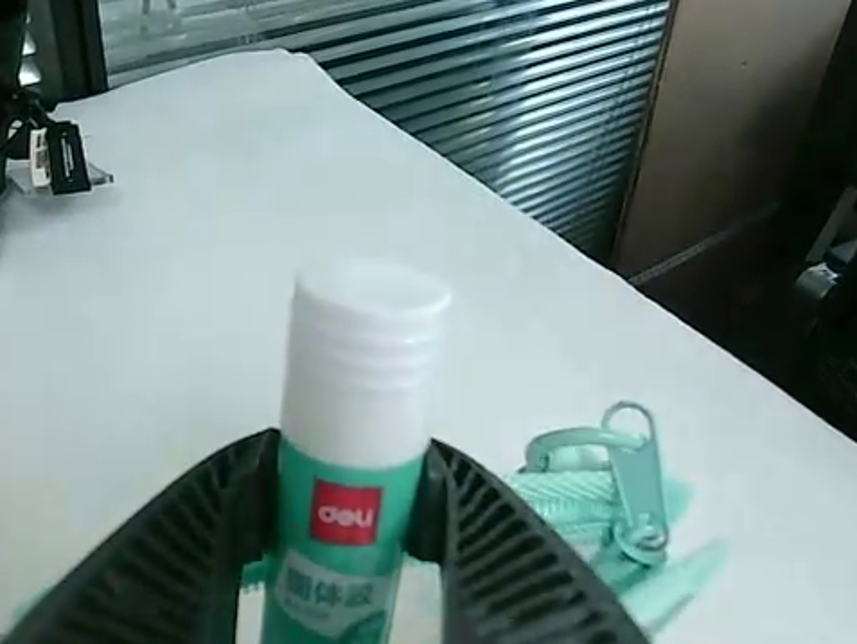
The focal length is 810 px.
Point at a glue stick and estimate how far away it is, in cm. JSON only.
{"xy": [365, 335], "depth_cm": 11.5}
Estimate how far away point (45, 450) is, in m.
0.37
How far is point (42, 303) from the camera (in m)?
0.43
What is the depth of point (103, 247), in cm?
47.1
